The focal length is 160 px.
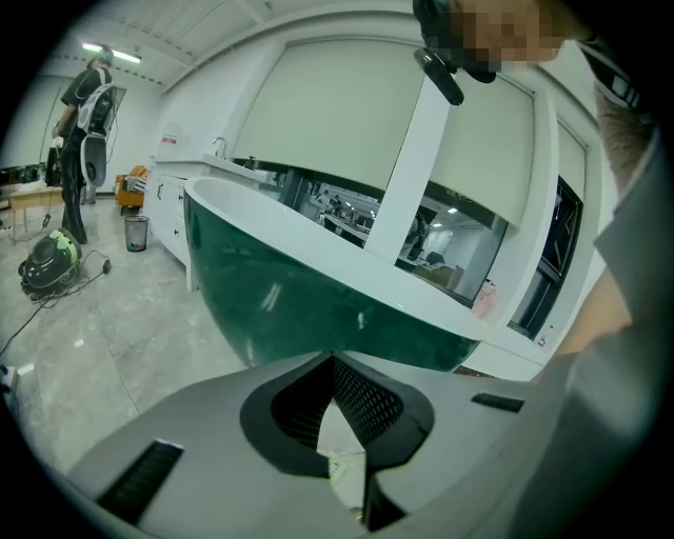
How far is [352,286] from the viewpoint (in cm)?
29.2

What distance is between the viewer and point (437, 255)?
1164 mm

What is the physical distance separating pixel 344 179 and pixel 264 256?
1.023 meters

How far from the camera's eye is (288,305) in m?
0.323

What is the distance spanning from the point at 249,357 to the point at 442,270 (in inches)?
55.53

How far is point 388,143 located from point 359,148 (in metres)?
0.194

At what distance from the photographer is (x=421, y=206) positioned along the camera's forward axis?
1086mm

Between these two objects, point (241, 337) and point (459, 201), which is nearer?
point (241, 337)

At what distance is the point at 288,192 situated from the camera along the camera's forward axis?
1.205 metres

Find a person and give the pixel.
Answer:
[77, 91]

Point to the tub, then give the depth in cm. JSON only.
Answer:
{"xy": [304, 283], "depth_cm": 30.2}

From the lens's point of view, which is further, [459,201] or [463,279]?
[463,279]

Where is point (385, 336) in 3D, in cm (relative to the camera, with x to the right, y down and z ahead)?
(10.6, 14.5, 31.8)

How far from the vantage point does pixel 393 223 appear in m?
0.850

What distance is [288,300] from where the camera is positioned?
1.046 ft

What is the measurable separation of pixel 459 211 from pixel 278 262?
54.09 inches

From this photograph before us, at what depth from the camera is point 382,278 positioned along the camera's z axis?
0.848 m

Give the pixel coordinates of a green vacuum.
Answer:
(46,264)

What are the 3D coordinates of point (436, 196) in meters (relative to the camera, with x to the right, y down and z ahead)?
(0.740, -0.541, 1.002)

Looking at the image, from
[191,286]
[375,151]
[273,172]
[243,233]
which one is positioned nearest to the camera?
[243,233]
